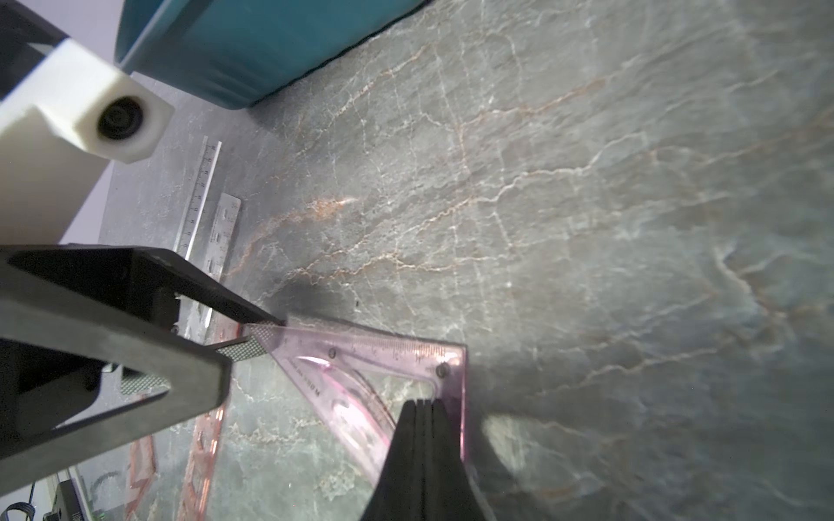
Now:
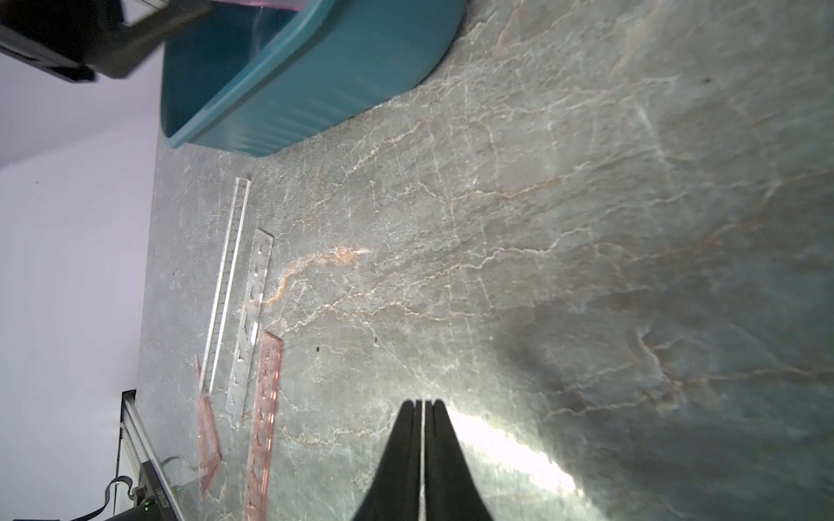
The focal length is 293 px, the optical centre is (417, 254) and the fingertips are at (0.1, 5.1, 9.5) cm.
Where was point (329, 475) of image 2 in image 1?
[286, 481]
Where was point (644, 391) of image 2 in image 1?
[730, 331]
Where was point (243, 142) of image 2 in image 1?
[216, 80]
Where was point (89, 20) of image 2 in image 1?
out of view
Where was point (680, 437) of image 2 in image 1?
[789, 389]
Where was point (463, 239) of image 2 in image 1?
[475, 169]
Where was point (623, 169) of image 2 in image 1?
[689, 56]
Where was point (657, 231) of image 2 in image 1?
[739, 122]
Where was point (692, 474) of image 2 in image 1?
[809, 441]
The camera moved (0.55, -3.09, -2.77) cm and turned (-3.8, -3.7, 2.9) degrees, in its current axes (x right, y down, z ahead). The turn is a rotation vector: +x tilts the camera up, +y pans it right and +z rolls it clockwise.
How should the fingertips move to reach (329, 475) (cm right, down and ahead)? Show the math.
Same point in image 1: (286, 481)
Lens distortion: small, but non-square pixels can throw off triangulation
Depth by eye ~ 17.7 cm
Right of the camera ~ -5.3 cm
Down from the camera ~ 12.5 cm
From the fingertips = (right, down, depth) - fingertips = (-5.3, 12.5, 17.7) - (0.1, 5.1, 9.5) = (-5.4, 7.4, 8.2) cm
Would the fingertips close on that exact spot? no
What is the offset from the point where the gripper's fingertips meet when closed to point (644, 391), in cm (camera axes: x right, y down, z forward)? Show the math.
Same point in image 1: (730, 331)
Lens distortion: small
With the camera's turn undone = (730, 331) rotated by (3.8, 3.7, -2.9) degrees = (772, 298)
Parallax in x = 772 - 644 = 128 px
Pixels from centre = 772 - 417 = 355 px
Depth = (focal length * move right - pixels from centre * move ahead) / parallax = (293 * 0.55 - 355 * (-2.77)) / 128 = (161.15 - (-983.35)) / 128 = 1144.5 / 128 = 8.9 cm
Right of the camera ~ 6.9 cm
Down from the camera ~ 3.9 cm
From the fingertips = (right, down, depth) - fingertips = (6.9, 3.9, 8.9) - (0.1, 5.1, 9.5) = (6.8, -1.2, -0.6) cm
Would the fingertips close on that exact spot? no
